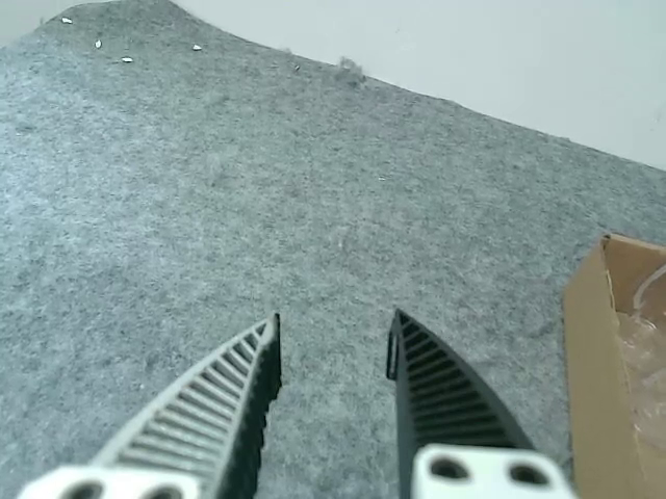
Looking at pixel [502, 317] and pixel [655, 466], what sits nearer the lens is pixel [655, 466].
The depth of pixel [285, 89] is 0.440 m.
Relative to the camera, pixel [519, 296] sits at a depth of 0.293 m.
Pixel [71, 376] and pixel [236, 34] differ in depth, and the closer of them is pixel [71, 376].
The camera is separated from pixel [84, 197] by 0.315 m.
The direct distance between pixel [502, 317] and pixel [655, 466] works out to 0.101 m.
